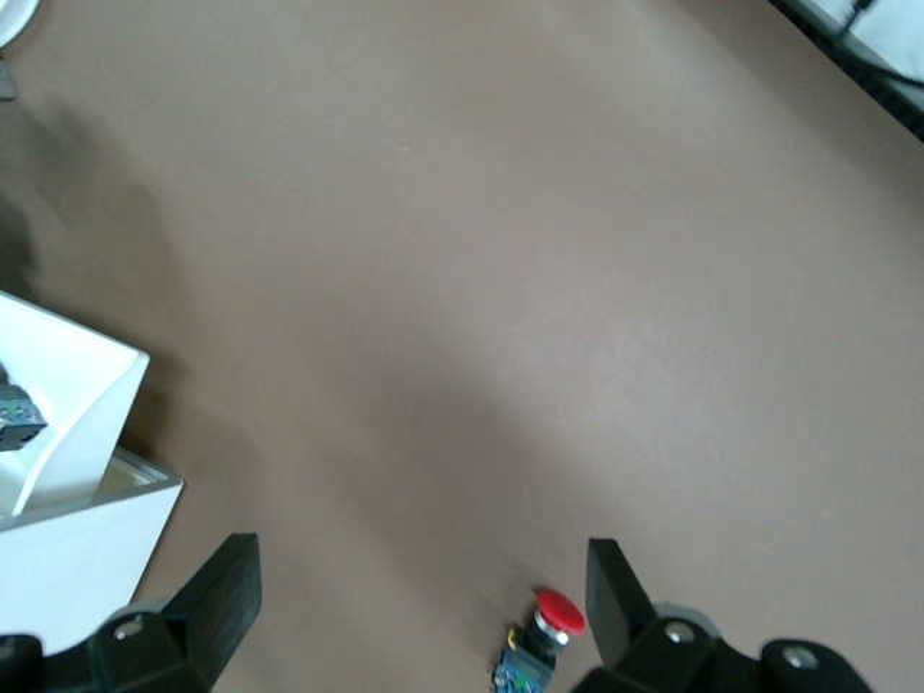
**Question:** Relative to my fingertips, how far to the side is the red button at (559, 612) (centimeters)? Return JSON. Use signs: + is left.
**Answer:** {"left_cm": -7.9}

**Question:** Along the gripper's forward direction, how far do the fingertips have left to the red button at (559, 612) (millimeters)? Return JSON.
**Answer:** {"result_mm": 211}

